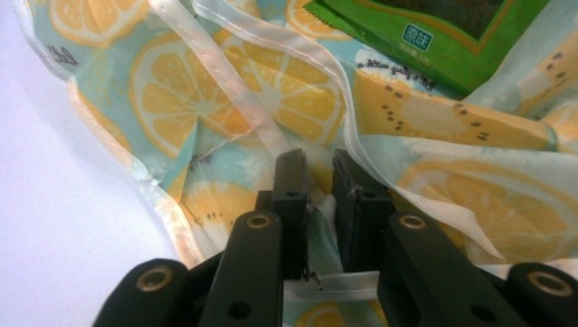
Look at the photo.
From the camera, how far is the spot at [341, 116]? 10.4 cm
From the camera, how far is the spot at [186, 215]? 10.1 cm
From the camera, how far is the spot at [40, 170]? 12.9 cm
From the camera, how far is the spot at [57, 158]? 13.2 cm
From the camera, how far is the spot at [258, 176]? 10.6 cm
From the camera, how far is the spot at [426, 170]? 9.5 cm
